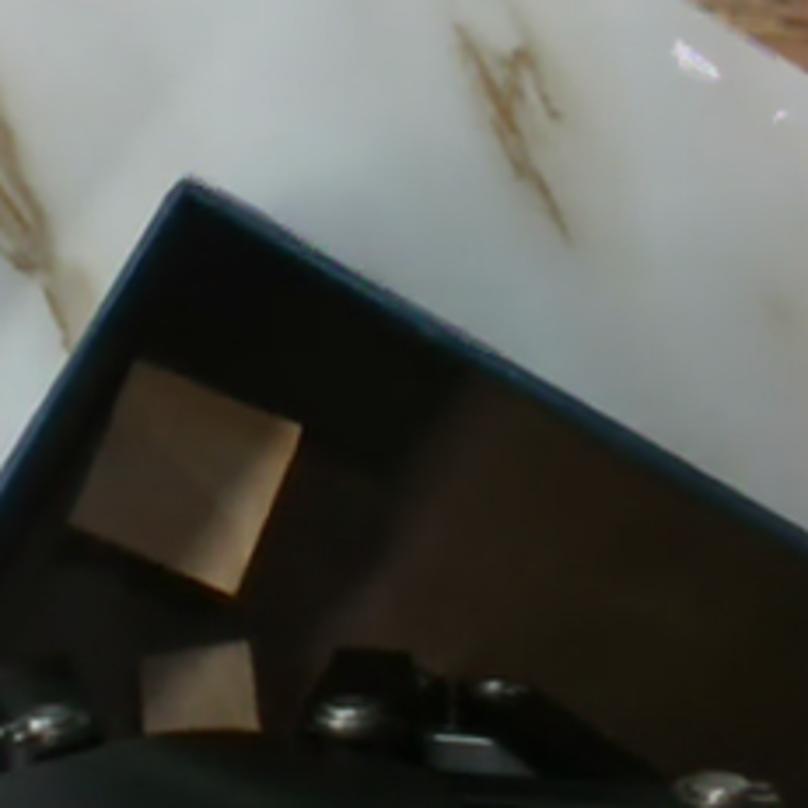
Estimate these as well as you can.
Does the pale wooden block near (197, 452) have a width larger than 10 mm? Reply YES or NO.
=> YES
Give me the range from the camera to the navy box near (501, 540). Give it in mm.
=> 287 mm, roughly.
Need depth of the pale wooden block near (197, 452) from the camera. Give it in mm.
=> I'd estimate 261 mm.
